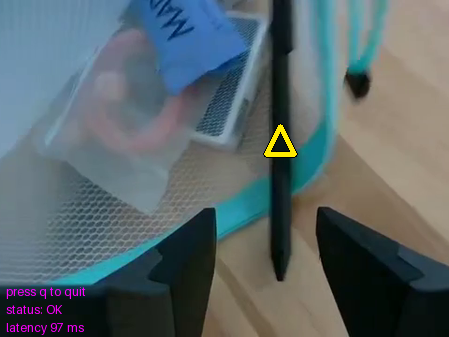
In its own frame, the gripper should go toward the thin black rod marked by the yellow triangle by 8mm right and 19mm up.
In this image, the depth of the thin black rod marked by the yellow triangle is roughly 140mm.
